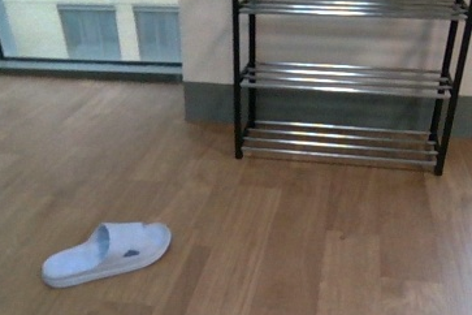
Query: How long do you think the slipper located at (118, 247) is?
A: 9.3 in
B: 13.8 in
C: 6.2 in
Result: A
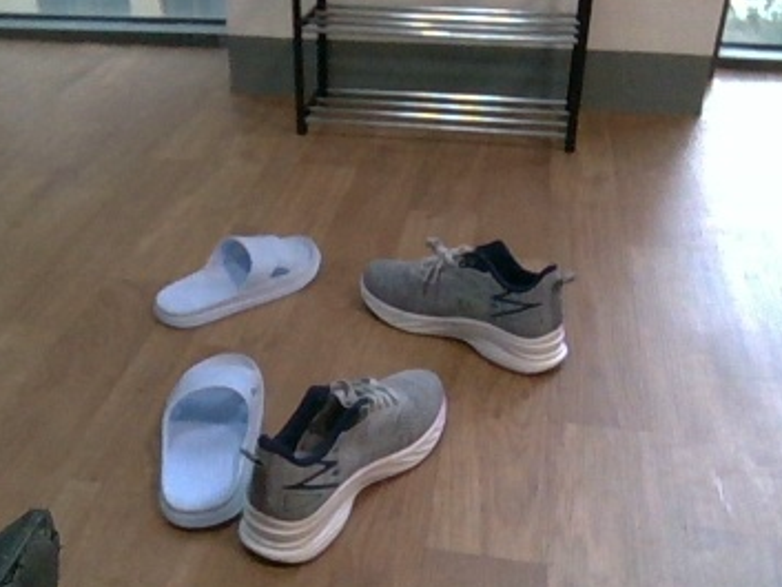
Query: How long do you think the shoe located at (359, 433) is?
A: 9.2 in
B: 4.4 in
Result: A
